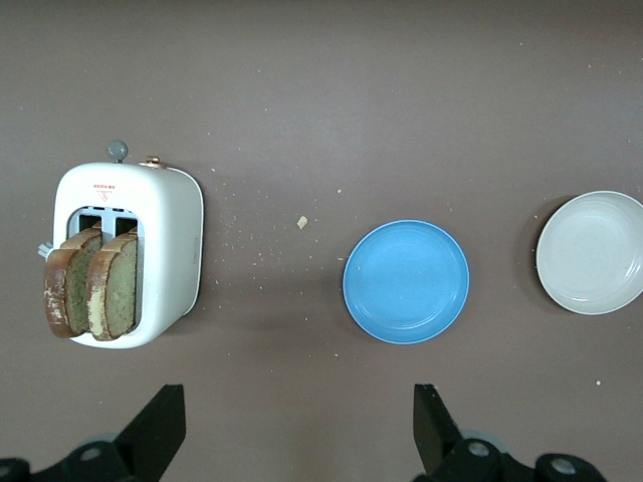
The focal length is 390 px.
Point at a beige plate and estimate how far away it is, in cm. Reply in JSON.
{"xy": [591, 253], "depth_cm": 62.2}
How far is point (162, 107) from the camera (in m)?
0.582
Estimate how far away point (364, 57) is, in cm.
58.0
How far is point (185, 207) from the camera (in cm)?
51.8
